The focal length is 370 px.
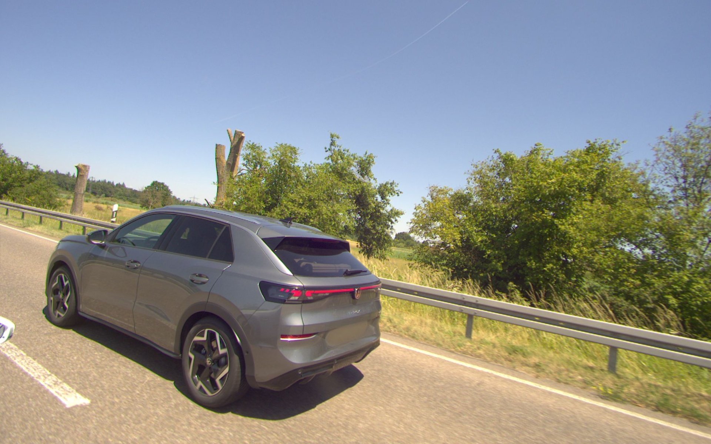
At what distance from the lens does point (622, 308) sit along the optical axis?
7.99 meters

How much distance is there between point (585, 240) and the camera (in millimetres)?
10141

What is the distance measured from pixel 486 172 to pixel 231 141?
13813mm

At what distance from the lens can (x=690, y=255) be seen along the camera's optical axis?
25.6ft

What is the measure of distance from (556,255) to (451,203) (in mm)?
5197

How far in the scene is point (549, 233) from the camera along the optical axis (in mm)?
11976

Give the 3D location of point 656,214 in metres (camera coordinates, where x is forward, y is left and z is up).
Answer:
(8.73, -7.15, 0.40)

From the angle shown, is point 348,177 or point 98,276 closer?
point 98,276

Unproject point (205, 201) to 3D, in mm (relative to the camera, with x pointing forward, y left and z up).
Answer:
(18607, 7723, 1483)

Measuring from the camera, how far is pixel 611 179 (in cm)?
1261

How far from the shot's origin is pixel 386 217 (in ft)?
86.4

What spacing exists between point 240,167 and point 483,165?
13.0 m

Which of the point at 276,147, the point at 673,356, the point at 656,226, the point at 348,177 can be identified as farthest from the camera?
the point at 348,177

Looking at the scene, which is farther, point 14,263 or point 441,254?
point 441,254

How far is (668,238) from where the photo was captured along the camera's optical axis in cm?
810

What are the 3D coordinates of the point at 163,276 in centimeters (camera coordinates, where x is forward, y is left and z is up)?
(319, 170, -38)

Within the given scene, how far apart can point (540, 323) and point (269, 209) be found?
15.4 meters

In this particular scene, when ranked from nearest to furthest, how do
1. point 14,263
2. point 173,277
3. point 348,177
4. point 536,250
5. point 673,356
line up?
point 173,277 → point 673,356 → point 14,263 → point 536,250 → point 348,177

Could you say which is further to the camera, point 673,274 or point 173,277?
point 673,274

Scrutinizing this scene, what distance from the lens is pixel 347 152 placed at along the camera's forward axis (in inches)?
968

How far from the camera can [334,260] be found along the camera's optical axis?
2.63 meters

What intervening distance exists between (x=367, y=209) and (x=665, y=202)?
17.1m

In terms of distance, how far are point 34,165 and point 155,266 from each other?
4282 cm
